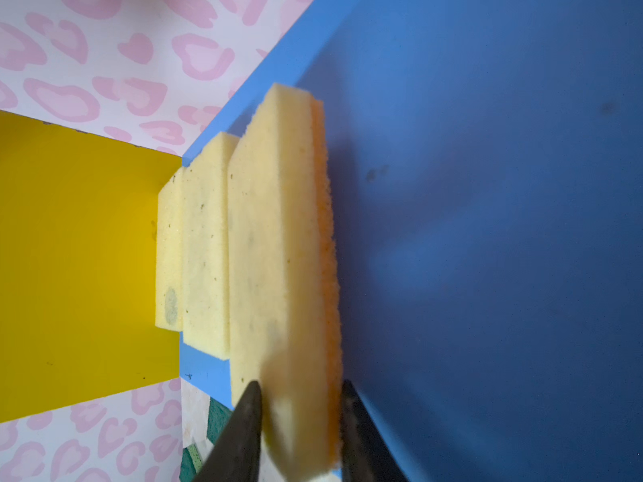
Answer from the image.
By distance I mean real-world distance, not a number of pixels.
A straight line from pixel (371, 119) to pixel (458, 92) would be 3.0 cm long.
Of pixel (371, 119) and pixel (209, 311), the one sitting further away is pixel (209, 311).
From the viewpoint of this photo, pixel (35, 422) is 48.9 cm away.
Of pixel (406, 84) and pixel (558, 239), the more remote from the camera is pixel (406, 84).
